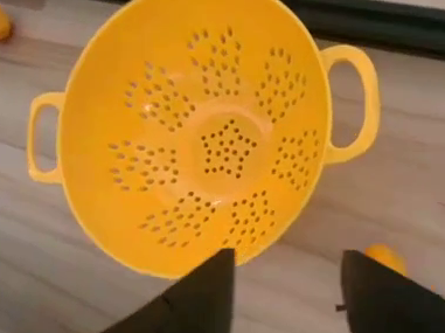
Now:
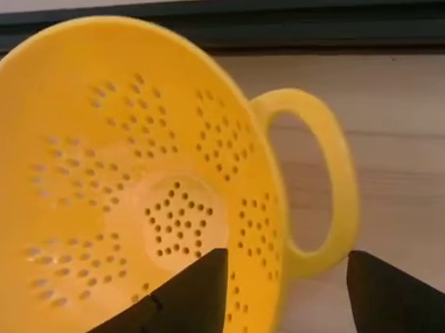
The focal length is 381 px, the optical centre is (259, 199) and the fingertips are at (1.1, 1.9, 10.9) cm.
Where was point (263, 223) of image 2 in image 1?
[297, 154]
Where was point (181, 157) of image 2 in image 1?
[240, 100]
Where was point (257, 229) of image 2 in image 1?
[291, 159]
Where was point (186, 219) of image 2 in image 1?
[233, 147]
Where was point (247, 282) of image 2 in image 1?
[276, 195]
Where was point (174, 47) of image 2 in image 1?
[271, 9]
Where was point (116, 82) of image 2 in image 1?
[211, 31]
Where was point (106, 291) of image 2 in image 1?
[159, 190]
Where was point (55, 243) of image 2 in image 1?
[129, 145]
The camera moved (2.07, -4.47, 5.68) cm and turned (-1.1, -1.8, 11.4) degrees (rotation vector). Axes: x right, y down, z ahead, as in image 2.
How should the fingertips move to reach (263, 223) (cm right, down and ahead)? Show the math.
Match in image 1: (297, 154)
Lens distortion: small
With the camera's turn undone = (297, 154) rotated by (1.1, 1.8, -11.4) degrees = (299, 139)
Shift in y = 139 - 223 = -84 px
Pixels from centre = 139 - 199 = -60 px
Depth = (focal length × move down - pixels from centre × move ahead) / shift = (381 × (-4.47) - (-60) × 5.68) / (-84) = (-1703.07 - (-340.8)) / (-84) = -1362.27 / (-84) = 16.2 cm
Right of the camera = (x - centre x) × depth / focal length = (263 - 259) × 16.2 / 381 = 0.2 cm
Down from the camera = (y - centre y) × depth / focal length = (223 - 199) × 16.2 / 381 = 1.0 cm
From the fingertips = (right, down, depth) - fingertips = (0.2, 1.0, 16.2) - (1.1, 1.9, 10.9) = (-0.9, -0.9, 5.3) cm
Between the fingers? no
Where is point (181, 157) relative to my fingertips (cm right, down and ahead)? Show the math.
Match in image 1: (240, 100)
Lens distortion: small
With the camera's turn undone = (240, 100) rotated by (1.1, 1.8, -11.4) degrees = (232, 97)
Shift in y = 97 - 157 = -60 px
Pixels from centre = 97 - 199 = -102 px
Depth = (focal length × move down - pixels from centre × move ahead) / shift = (381 × (-4.47) - (-102) × 5.68) / (-60) = (-1703.07 - (-579.36)) / (-60) = -1123.71 / (-60) = 18.7 cm
Right of the camera = (x - centre x) × depth / focal length = (181 - 259) × 18.7 / 381 = -3.8 cm
Down from the camera = (y - centre y) × depth / focal length = (157 - 199) × 18.7 / 381 = -2.1 cm
From the fingertips = (right, down, depth) - fingertips = (-3.8, -2.1, 18.7) - (1.1, 1.9, 10.9) = (-4.9, -4.0, 7.8) cm
Between the fingers? no
